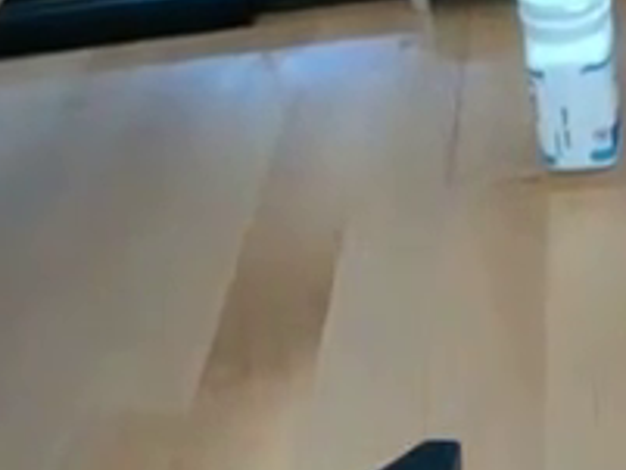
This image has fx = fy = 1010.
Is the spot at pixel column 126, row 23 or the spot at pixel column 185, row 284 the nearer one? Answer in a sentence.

Pretty sure it's the spot at pixel column 185, row 284.

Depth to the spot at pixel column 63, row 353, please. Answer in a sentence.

It's about 464 mm away.

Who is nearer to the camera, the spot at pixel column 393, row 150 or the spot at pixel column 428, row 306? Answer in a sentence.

The spot at pixel column 428, row 306 is nearer the lens.

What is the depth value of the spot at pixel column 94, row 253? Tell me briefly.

Estimated at 514 mm.

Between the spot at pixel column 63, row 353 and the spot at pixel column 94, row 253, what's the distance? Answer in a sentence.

That's roughly 65 mm.

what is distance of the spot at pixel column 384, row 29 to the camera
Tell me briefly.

Approximately 607 mm.

